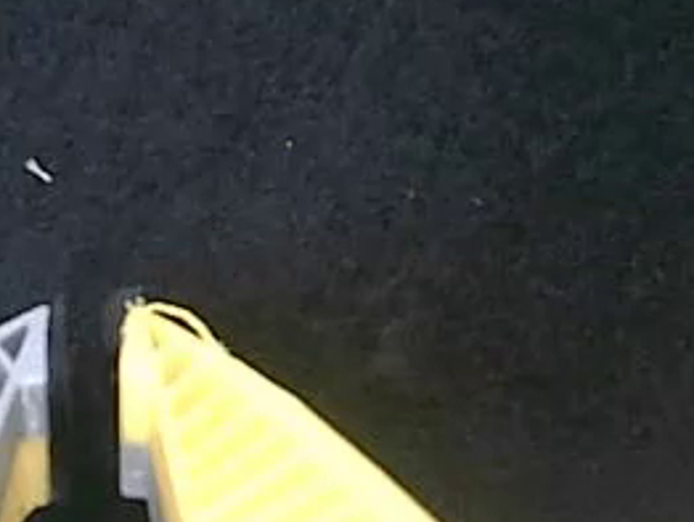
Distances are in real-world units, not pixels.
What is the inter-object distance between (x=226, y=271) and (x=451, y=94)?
0.034 meters

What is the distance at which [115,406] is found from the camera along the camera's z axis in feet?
0.443

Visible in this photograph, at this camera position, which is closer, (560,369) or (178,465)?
(178,465)

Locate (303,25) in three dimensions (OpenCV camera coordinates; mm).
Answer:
(-5, -27, 139)

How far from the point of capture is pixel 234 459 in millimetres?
108

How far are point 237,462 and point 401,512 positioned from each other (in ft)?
0.051

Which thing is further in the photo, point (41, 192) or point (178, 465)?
point (41, 192)

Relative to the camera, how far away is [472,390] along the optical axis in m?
0.146

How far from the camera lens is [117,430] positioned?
0.134 meters

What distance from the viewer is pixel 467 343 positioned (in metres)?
0.146

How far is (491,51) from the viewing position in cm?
14.5

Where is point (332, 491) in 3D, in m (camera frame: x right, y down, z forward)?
(-0.001, 0.019, 0.104)

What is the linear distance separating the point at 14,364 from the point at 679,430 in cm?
8.0

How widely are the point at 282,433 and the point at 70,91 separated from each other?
0.047 m

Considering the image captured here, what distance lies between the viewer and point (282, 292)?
140 millimetres

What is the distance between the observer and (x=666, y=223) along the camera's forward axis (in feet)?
0.497

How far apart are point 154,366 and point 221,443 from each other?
15mm

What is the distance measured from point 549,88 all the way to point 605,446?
0.138ft

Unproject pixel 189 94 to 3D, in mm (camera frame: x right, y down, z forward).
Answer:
(-18, -19, 136)

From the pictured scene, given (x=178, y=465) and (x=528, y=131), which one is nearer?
(x=178, y=465)

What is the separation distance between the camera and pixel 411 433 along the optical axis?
14.4 cm
